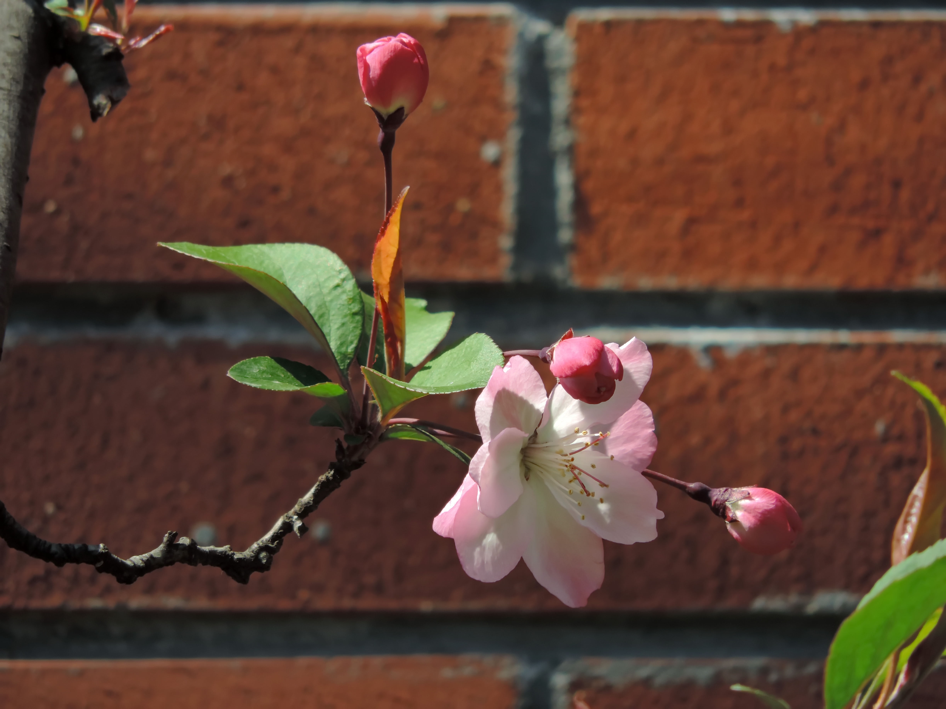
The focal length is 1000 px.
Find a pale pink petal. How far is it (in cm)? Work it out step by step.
Position in the image: (563, 551)
Opposite edges: (533, 481), (585, 603)
Apparent size = √((585 - 533)² + (603 - 481)²) = 133 px
Actual size ≈ 2.0 cm
Depth = focal length · actual size / apparent size = 1000 · 2.0 / 133 = 15.0 cm
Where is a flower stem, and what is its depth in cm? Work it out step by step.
Position in the image: (387, 206)
Opposite edges: (364, 427), (390, 130)
Apparent size = √((390 - 364)² + (427 - 130)²) = 298 px
Actual size ≈ 4.5 cm
Depth = focal length · actual size / apparent size = 1000 · 4.5 / 298 = 15.1 cm
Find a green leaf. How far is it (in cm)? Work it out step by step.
Position in the image: (299, 287)
Opposite edges: (161, 244), (361, 327)
Apparent size = √((361 - 161)² + (327 - 244)²) = 217 px
Actual size ≈ 3.4 cm
Depth = focal length · actual size / apparent size = 1000 · 3.4 / 217 = 15.7 cm
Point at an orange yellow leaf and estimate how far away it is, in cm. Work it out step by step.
Position in the image: (392, 287)
Opposite edges: (394, 378), (405, 187)
Apparent size = √((405 - 394)² + (378 - 187)²) = 191 px
Actual size ≈ 2.7 cm
Depth = focal length · actual size / apparent size = 1000 · 2.7 / 191 = 14.1 cm
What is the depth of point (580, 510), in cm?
15.5
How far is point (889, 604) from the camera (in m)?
0.14
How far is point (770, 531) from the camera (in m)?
0.14
